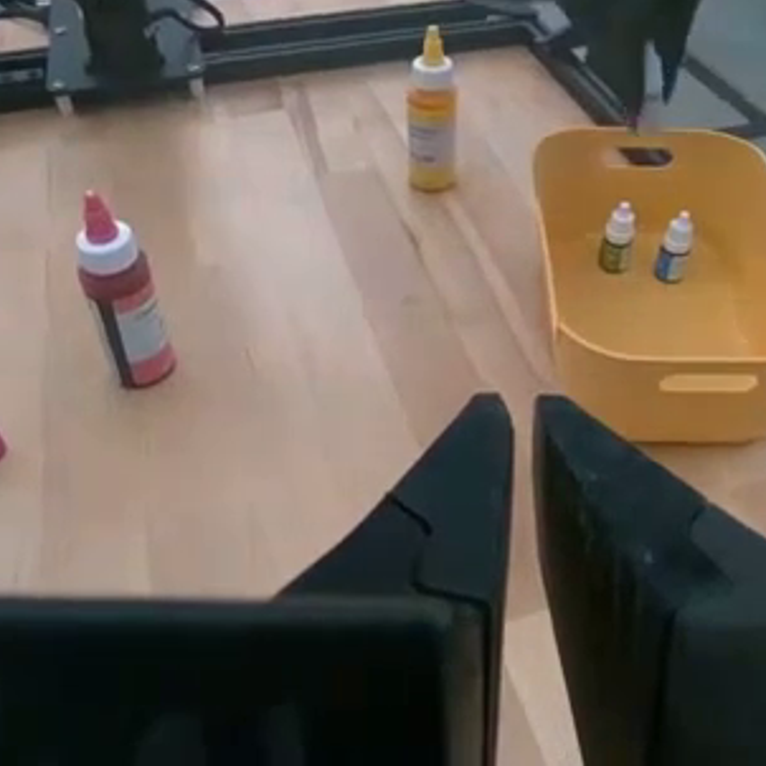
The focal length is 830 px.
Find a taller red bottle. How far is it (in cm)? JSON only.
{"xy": [115, 267], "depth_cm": 41.0}
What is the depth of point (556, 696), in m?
0.341
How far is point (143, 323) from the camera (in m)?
0.437
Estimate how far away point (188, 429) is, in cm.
44.2
